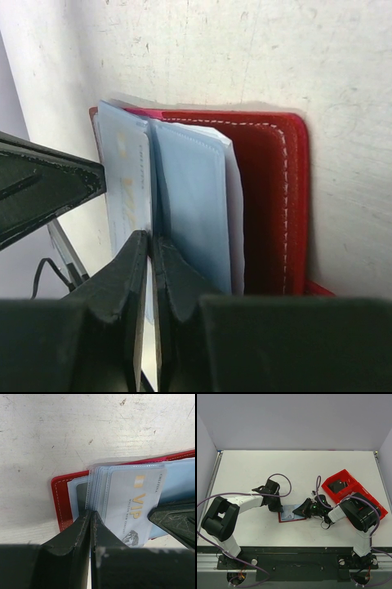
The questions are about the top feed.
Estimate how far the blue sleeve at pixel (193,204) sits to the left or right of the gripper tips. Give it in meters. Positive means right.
0.014

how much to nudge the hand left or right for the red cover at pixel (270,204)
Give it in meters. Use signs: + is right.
0.032

